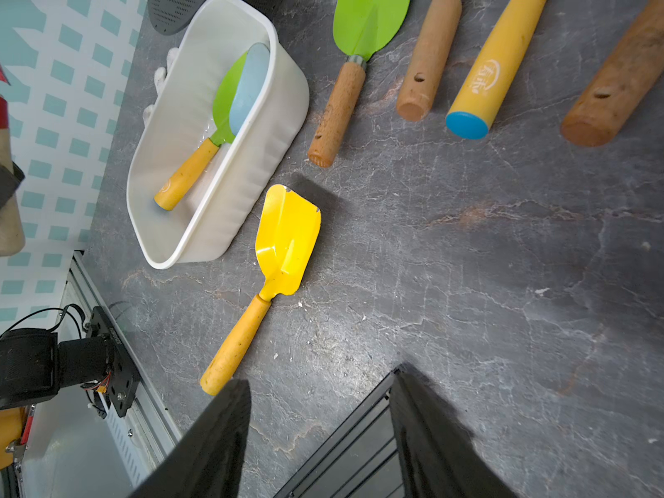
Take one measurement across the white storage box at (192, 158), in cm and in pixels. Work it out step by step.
Real size ≈ 24.8 cm
Edge pixels: (140, 246), (273, 26)
Size in pixels = √((273 − 140)² + (246 − 26)²) = 257 px
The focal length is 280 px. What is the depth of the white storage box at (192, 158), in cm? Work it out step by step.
Depth = focal length × real size ÷ size in pixels = 280 × 24.8 ÷ 257 = 27.0 cm
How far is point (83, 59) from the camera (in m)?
0.54
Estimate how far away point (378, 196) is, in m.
0.22
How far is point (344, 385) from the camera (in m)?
0.22
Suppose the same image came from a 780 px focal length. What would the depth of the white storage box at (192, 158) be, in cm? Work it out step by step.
Depth = focal length × real size ÷ size in pixels = 780 × 24.8 ÷ 257 = 75.3 cm
